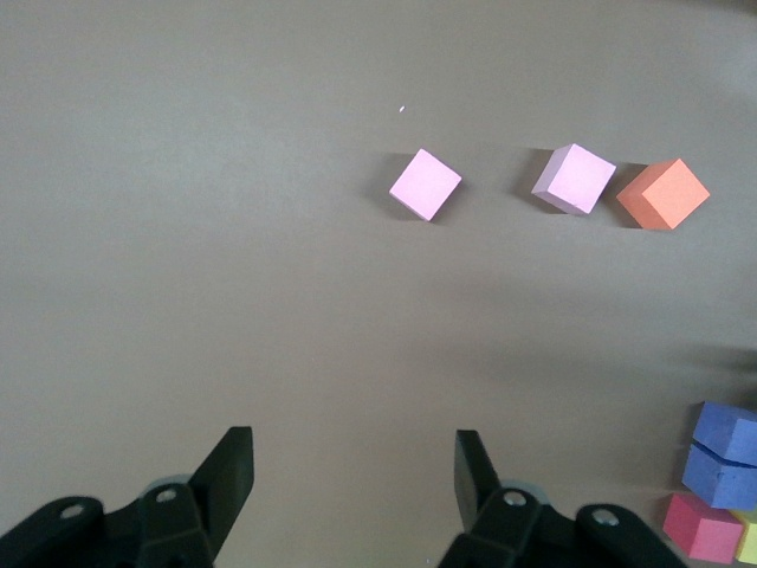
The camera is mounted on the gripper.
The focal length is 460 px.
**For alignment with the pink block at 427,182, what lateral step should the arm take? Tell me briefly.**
Looks like 2.5 inches to the right.

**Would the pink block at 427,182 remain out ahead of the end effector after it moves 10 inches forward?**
Yes.

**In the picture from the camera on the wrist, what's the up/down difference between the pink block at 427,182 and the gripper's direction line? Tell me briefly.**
Go 6.0 inches up.

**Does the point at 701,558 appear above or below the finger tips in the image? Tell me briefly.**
The point at 701,558 appears below the finger tips in the image.

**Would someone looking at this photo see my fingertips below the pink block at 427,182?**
Yes.

